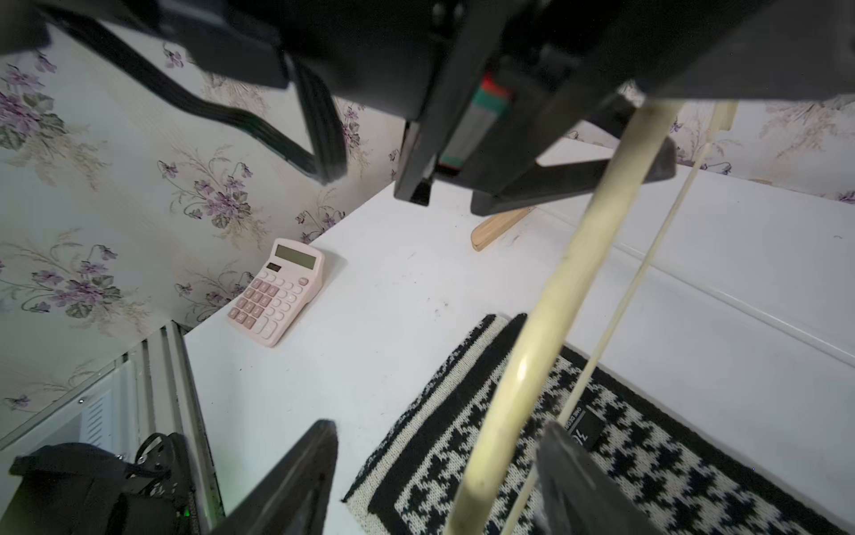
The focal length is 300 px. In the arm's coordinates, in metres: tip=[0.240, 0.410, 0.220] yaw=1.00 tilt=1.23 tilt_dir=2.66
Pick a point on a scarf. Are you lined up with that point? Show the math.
Scarf: pixel (649, 462)
Going straight down, the gripper lands at: (490, 517)
Error right in the picture ≈ 0.125 m
Error up in the picture ≈ 0.029 m
Picture right, in the arm's axes = (cos(yaw), sin(yaw)) = (cos(1.00), sin(1.00)) = (0.540, 0.841)
Picture up, in the arm's axes = (-sin(yaw), cos(yaw)) = (-0.841, 0.540)
Move = error right * picture right + error up * picture up = 0.125 * (0.540, 0.841) + 0.029 * (-0.841, 0.540) = (0.043, 0.121) m
Target = tip + move = (0.240, 0.410) + (0.043, 0.121) = (0.283, 0.531) m
Distance to move = sqrt(0.043^2 + 0.121^2) = 0.128 m
Lined up (within 0.02 m)? 0.128 >= 0.02, so no
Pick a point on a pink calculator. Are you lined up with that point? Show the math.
Pink calculator: pixel (277, 293)
Going straight down, the gripper lands at: (490, 517)
Error right in the picture ≈ -0.286 m
Error up in the picture ≈ 0.253 m
Picture right, in the arm's axes = (cos(yaw), sin(yaw)) = (cos(1.00), sin(1.00)) = (0.540, 0.841)
Picture up, in the arm's axes = (-sin(yaw), cos(yaw)) = (-0.841, 0.540)
Move = error right * picture right + error up * picture up = -0.286 * (0.540, 0.841) + 0.253 * (-0.841, 0.540) = (-0.367, -0.104) m
Target = tip + move = (0.240, 0.410) + (-0.367, -0.104) = (-0.127, 0.306) m
Distance to move = sqrt((-0.367)^2 + (-0.104)^2) = 0.381 m
Lined up (within 0.02 m)? 0.381 >= 0.02, so no
